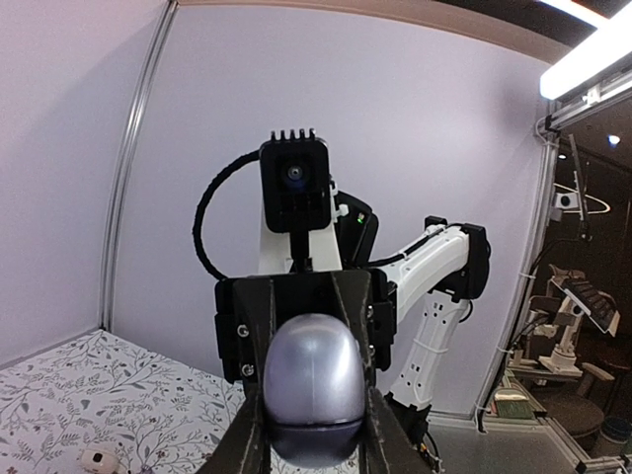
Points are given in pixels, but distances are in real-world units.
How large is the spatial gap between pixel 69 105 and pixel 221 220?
449 mm

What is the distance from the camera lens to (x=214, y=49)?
2.480 feet

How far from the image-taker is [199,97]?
0.76 meters

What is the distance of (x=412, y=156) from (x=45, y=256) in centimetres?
84.0

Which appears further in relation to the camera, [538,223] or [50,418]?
[538,223]

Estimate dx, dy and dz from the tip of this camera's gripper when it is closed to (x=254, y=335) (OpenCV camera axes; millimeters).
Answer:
(-23, -11, 34)

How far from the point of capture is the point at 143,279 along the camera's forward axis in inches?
31.53

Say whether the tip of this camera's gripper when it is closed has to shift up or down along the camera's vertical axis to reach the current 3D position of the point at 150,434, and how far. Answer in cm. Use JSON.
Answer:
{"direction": "down", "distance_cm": 29.1}

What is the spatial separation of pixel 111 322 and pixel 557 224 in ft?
3.90

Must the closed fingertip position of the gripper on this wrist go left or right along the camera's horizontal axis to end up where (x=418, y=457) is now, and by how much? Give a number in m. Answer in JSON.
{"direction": "right", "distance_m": 0.022}

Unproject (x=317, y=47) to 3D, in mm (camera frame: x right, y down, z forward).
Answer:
(11, -436, 716)

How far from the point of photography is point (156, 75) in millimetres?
784

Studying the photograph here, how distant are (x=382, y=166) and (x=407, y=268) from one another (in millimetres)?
383

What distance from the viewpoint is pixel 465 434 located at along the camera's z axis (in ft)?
2.04

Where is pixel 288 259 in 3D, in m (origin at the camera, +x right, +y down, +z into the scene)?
(-0.014, 0.015, 0.192)

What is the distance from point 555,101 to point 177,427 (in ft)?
3.23

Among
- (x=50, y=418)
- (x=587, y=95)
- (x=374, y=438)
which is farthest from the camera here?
(x=587, y=95)

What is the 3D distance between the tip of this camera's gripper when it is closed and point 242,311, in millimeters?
66

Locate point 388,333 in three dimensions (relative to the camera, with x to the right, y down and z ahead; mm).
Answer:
(45, 60, 191)

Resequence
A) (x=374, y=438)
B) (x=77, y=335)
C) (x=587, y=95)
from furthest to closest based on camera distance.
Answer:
(x=77, y=335)
(x=587, y=95)
(x=374, y=438)

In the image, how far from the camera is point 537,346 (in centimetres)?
110.8

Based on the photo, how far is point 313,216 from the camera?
17.9cm

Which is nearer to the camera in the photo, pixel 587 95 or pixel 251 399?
pixel 251 399

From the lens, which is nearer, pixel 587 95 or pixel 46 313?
pixel 587 95

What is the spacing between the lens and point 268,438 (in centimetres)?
7.6

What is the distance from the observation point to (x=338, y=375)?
77 millimetres

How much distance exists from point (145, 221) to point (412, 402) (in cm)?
73.4
